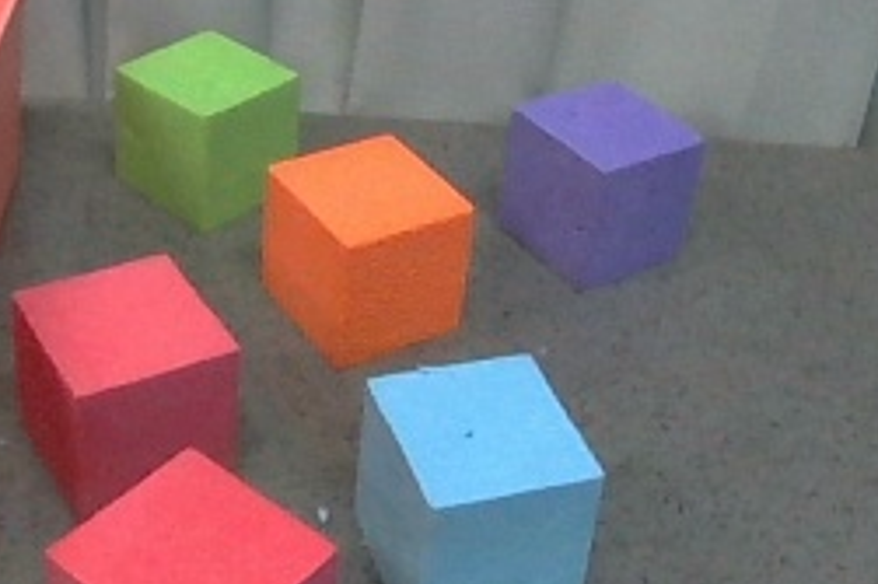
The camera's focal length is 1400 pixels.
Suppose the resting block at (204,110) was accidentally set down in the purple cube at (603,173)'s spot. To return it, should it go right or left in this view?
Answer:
Left.
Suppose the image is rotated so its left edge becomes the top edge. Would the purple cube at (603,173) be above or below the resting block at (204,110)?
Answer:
Below.
